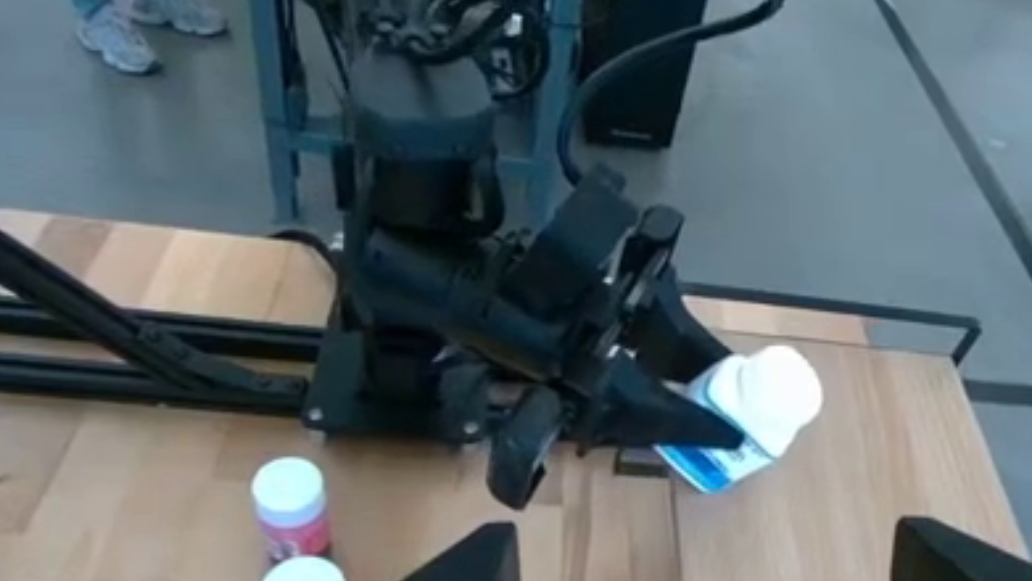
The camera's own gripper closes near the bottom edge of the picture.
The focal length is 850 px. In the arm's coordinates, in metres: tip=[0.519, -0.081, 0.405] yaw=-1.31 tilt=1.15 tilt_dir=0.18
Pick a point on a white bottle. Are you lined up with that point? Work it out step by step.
White bottle: at (758, 389)
Spot straight below the gripper: below the image
Gap right in the image ~ 0.084 m
Gap up in the image ~ 0.242 m
Image right, in the arm's axes = (cos(yaw), sin(yaw)) = (cos(-1.31), sin(-1.31)) = (0.258, -0.966)
Image up, in the arm's axes = (-sin(yaw), cos(yaw)) = (0.966, 0.258)
Move = gap right * image right + gap up * image up = 0.084 * (0.258, -0.966) + 0.242 * (0.966, 0.258) = (0.255, -0.019) m
Target = tip + move = (0.519, -0.081) + (0.255, -0.019) = (0.774, -0.100) m
Length of the move = sqrt(0.255**2 + (-0.019)**2) = 0.256 m
Lined up (within 0.02 m)? 0.256 >= 0.02, so no
